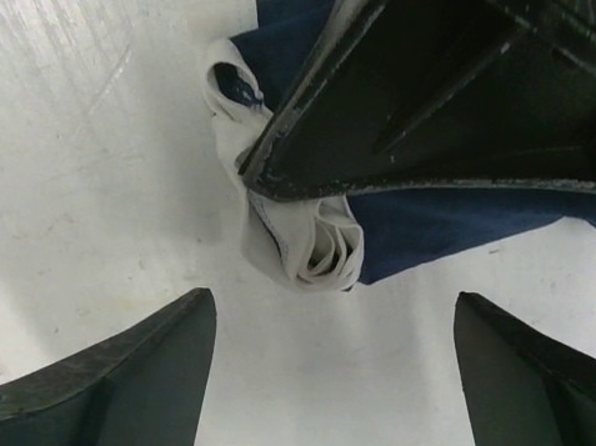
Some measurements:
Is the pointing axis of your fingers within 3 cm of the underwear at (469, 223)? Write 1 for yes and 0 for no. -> 0
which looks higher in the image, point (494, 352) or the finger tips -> The finger tips are higher in the image.
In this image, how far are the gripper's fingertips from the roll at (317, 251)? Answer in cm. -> It's 1.5 cm.
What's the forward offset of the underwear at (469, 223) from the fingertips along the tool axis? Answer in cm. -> 3.0 cm from the fingertips.
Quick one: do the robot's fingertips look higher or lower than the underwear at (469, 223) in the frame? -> The robot's fingertips are lower in the frame.
